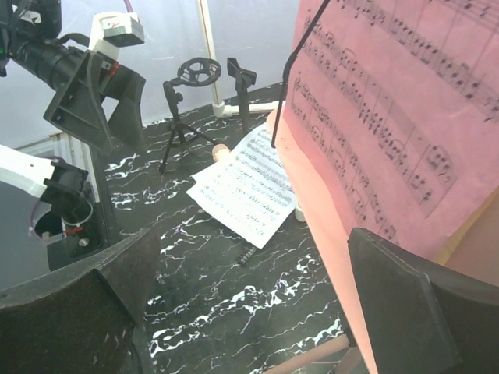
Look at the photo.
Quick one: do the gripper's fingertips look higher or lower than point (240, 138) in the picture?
lower
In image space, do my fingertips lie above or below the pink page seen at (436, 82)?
below
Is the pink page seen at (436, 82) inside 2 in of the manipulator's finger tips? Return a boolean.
false
